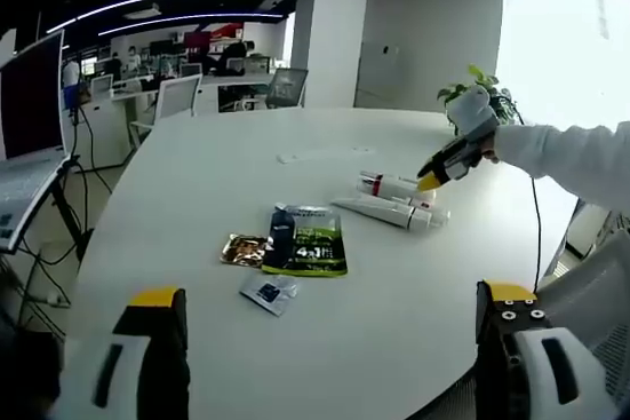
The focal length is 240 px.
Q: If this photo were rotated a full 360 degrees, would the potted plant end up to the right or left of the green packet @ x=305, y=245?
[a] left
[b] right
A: [b]
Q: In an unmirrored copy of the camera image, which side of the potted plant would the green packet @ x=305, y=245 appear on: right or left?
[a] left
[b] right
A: [a]
